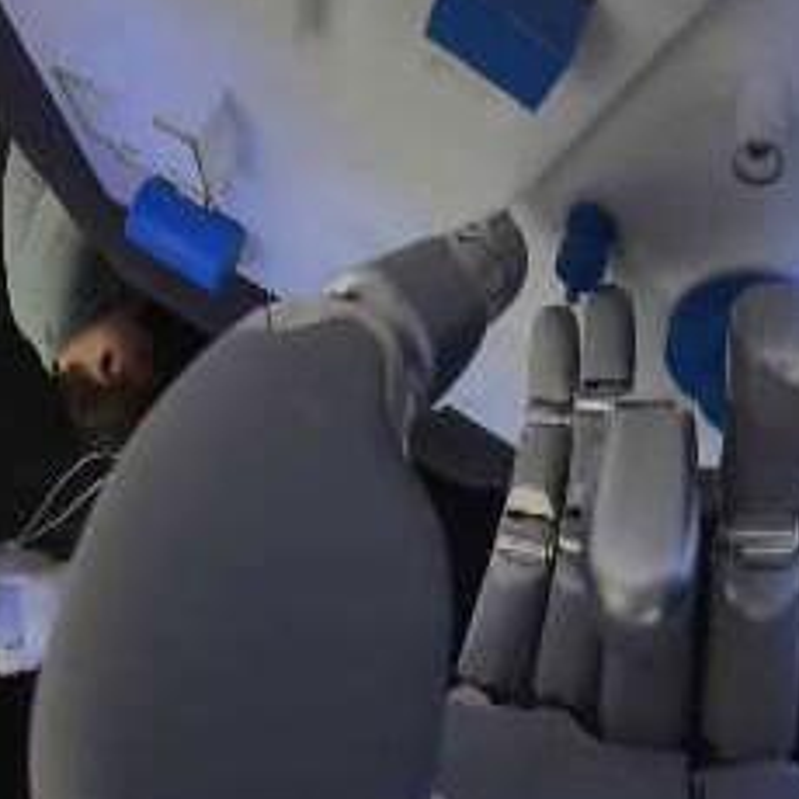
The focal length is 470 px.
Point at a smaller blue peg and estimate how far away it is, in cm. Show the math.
Pixel: (585, 237)
Edges: (573, 300), (596, 206)
Size in pixels = sqrt((596 - 573)^2 + (300 - 206)^2) = 97 px
Real size: about 2.4 cm
Depth = focal length * real size / size in pixels = 470 * 2.4 / 97 = 11.6 cm
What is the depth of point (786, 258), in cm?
10.1
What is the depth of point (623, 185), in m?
0.111
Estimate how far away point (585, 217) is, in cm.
12.1
